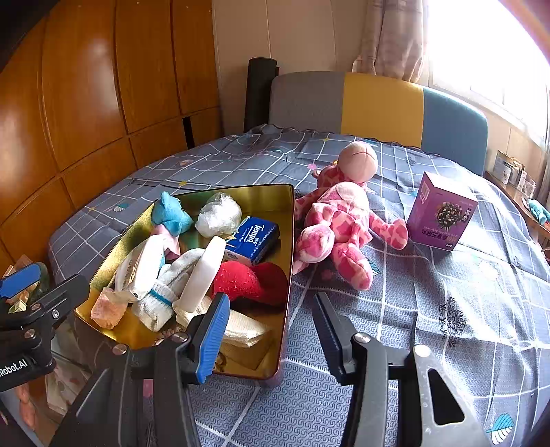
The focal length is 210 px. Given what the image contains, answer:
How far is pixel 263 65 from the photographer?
34.48 inches

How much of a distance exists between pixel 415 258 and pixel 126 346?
353 millimetres

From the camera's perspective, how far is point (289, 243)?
11.76 inches

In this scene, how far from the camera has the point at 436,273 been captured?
238 mm

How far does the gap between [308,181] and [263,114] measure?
2.455 feet

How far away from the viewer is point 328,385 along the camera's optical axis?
0.164m

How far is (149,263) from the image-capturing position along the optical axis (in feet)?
0.699

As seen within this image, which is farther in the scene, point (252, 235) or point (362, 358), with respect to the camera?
point (252, 235)

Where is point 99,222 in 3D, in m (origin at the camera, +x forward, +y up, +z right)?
(0.444, 0.048, -0.473)

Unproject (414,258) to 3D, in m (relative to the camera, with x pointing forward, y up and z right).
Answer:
(0.273, -0.028, 0.224)

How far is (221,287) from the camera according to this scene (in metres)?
0.203

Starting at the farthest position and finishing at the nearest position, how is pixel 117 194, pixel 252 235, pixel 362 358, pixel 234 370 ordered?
pixel 117 194
pixel 252 235
pixel 234 370
pixel 362 358

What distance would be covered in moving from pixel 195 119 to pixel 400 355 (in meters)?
1.383

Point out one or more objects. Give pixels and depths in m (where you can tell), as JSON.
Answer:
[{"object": "gold tin box", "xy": [287, 248]}, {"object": "Tempo tissue pack", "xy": [253, 237], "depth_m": 0.268}, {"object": "pink spotted plush", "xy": [344, 220], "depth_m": 0.253}, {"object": "purple carton", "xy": [440, 213], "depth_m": 0.259}, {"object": "grey checked bedspread", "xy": [447, 309]}, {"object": "red cloth", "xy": [251, 280], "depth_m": 0.212}]

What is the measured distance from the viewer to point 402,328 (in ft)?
0.657

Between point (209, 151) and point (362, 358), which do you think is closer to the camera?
point (362, 358)

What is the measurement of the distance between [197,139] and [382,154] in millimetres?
1043

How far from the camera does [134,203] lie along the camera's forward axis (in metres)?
0.493
